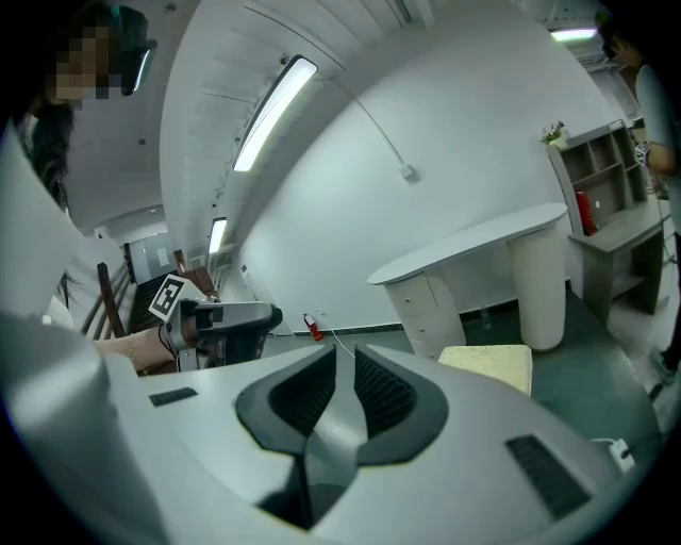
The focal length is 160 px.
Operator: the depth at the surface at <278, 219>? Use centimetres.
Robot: Looks like 196 cm.
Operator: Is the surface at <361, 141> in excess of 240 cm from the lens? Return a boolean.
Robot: False
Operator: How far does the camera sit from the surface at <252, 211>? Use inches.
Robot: The camera is 91 in from the surface at <252, 211>.
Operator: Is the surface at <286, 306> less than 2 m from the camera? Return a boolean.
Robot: False
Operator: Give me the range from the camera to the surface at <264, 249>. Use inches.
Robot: I'd estimate 93 in.
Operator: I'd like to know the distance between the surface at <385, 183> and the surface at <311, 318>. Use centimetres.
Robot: Approximately 185 cm.
